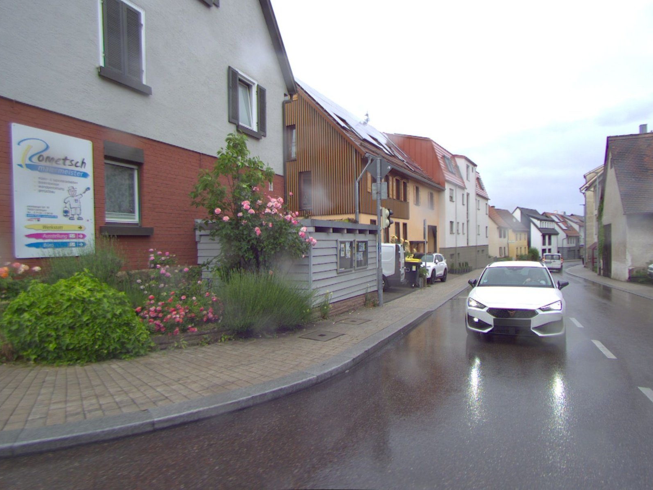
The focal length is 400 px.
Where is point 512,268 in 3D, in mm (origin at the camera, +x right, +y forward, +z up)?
(3507, 7531, -432)

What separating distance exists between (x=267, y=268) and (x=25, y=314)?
402 cm

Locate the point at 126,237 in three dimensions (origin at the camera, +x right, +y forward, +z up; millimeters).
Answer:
(-4004, 8104, 152)

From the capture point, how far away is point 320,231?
30.6ft

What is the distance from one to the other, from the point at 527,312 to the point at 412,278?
1146 centimetres

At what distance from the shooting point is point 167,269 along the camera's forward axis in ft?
24.6

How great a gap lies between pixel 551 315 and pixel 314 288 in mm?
4492

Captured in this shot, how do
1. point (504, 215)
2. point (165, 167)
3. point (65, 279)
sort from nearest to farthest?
point (65, 279)
point (165, 167)
point (504, 215)

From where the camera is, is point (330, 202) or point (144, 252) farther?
point (330, 202)

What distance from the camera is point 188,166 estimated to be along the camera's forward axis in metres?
9.65

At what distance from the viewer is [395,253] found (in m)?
16.5

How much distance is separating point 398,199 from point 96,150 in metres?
20.7

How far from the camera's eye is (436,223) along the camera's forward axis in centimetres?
3497

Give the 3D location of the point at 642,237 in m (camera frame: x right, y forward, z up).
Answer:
(19.19, 24.23, 0.45)

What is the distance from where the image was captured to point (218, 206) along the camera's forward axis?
30.7 feet

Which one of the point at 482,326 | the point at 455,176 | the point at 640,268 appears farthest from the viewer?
the point at 455,176

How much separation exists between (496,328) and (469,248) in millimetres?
38898

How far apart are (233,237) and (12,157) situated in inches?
149

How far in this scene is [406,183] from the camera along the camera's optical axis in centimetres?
2751

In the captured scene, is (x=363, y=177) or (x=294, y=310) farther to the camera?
(x=363, y=177)

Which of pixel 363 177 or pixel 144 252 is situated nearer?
pixel 144 252

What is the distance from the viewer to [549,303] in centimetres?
734

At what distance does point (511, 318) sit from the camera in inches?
292
